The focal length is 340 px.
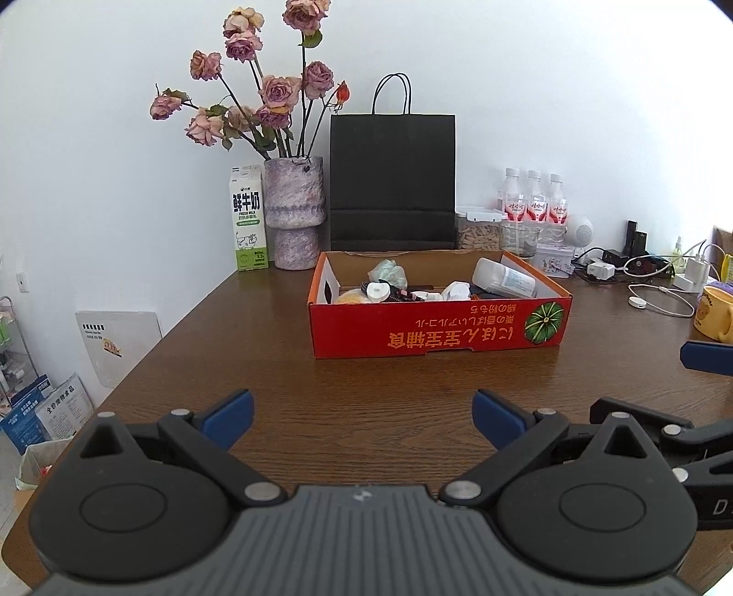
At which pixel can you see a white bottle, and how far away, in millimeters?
[503,278], 453 millimeters

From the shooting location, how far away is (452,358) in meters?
0.395

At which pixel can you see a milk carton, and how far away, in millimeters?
(248,218), 705 millimeters

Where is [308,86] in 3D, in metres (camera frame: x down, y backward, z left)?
(-0.401, -0.526, 0.101)

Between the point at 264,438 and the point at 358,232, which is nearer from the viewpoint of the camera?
the point at 264,438

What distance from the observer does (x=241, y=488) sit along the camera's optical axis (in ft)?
0.192

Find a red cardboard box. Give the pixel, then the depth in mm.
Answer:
[435, 328], 386 mm

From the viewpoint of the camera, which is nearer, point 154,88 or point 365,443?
point 365,443

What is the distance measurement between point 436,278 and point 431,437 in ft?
1.205

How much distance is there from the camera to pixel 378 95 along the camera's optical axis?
2.212ft

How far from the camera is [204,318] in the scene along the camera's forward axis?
1.687ft

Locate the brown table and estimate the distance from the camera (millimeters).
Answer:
(358,394), 339 millimeters

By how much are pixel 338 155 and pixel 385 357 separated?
444 mm

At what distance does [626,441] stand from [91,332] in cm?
138.9

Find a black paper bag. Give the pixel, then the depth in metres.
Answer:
(393, 181), 0.654 metres

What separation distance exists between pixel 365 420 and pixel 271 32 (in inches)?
33.80

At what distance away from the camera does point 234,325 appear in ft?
1.606

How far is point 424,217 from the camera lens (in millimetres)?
675

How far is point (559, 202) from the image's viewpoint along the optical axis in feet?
2.322

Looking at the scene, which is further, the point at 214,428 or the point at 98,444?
the point at 214,428

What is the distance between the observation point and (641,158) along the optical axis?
2.186 ft

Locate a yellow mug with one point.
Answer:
[715, 317]

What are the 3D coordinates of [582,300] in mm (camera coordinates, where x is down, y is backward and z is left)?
(-13, -554, -415)
